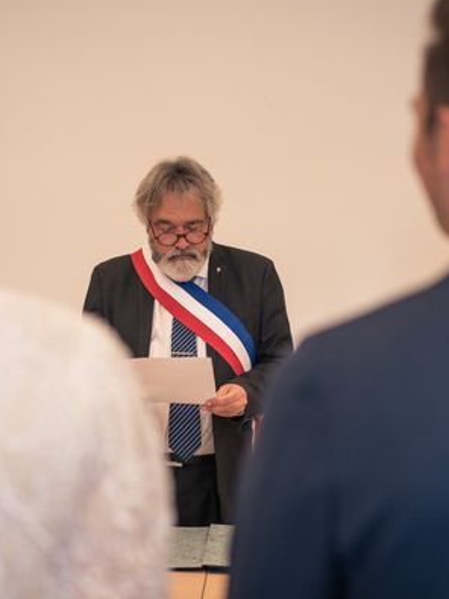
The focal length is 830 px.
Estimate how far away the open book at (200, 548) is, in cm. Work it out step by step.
Endpoints: (171, 547), (230, 547)
Physical size ≈ 13.2 cm
Apparent size = 230 − 171 = 59 px
Distance = focal length × physical size ÷ apparent size = 830 × 13.2 ÷ 59 = 185.7 cm
